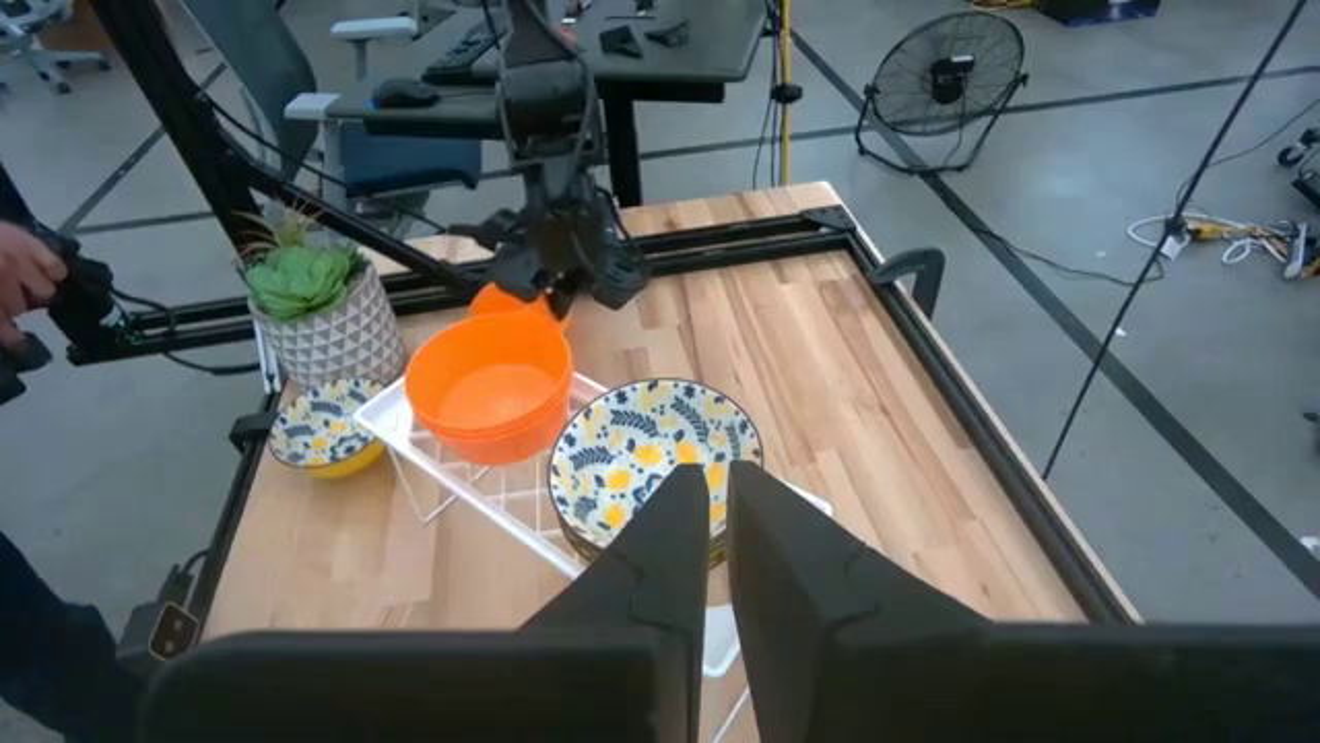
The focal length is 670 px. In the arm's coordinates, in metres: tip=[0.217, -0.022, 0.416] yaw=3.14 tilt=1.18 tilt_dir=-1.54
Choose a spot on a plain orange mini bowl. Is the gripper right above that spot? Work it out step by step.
Plain orange mini bowl: pixel (487, 378)
Where the gripper would land: below the picture
Gap right in the picture ≈ -0.160 m
Gap up in the picture ≈ 0.316 m
Picture right, in the arm's axes = (cos(yaw), sin(yaw)) = (cos(3.14), sin(3.14)) = (-1.000, 0.002)
Picture up, in the arm's axes = (-sin(yaw), cos(yaw)) = (-0.002, -1.000)
Move = gap right × picture right + gap up × picture up = -0.160 × (-1.000, 0.002) + 0.316 × (-0.002, -1.000) = (0.159, -0.316) m
Target = tip + move = (0.217, -0.022) + (0.159, -0.316) = (0.376, -0.338) m
Length of the move = √(0.159² + (-0.316)²) = 0.354 m
Lined up (within 0.02 m)? 0.354 ≥ 0.02, so no
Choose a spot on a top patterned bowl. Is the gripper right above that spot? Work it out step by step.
Top patterned bowl: pixel (663, 424)
Where the gripper would land: below the picture
Gap right in the picture ≈ -0.020 m
Gap up in the picture ≈ 0.228 m
Picture right, in the arm's axes = (cos(yaw), sin(yaw)) = (cos(3.14), sin(3.14)) = (-1.000, 0.002)
Picture up, in the arm's axes = (-sin(yaw), cos(yaw)) = (-0.002, -1.000)
Move = gap right × picture right + gap up × picture up = -0.020 × (-1.000, 0.002) + 0.228 × (-0.002, -1.000) = (0.020, -0.228) m
Target = tip + move = (0.217, -0.022) + (0.020, -0.228) = (0.237, -0.250) m
Length of the move = √(0.020² + (-0.228)²) = 0.229 m
Lined up (within 0.02 m)? 0.229 ≥ 0.02, so no
